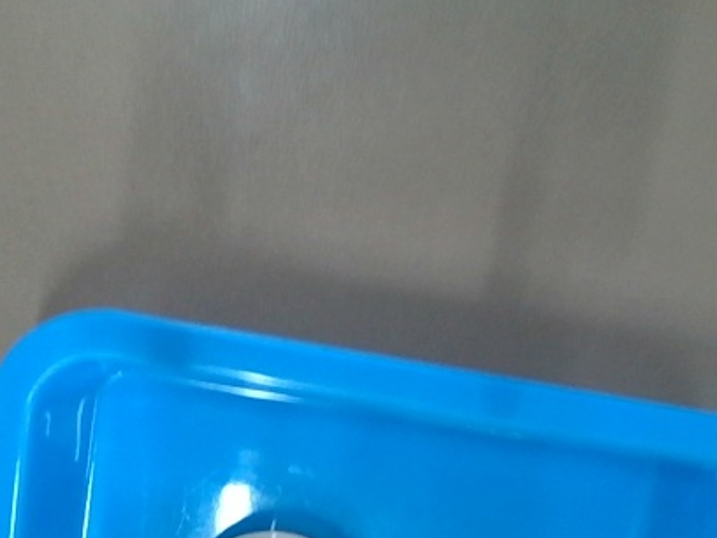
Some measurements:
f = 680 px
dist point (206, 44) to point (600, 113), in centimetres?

Roughly 12 cm in a straight line.

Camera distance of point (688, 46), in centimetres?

22 cm or so.

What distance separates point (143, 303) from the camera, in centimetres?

Estimated at 22 cm.

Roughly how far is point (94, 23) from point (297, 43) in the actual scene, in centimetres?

approx 6 cm

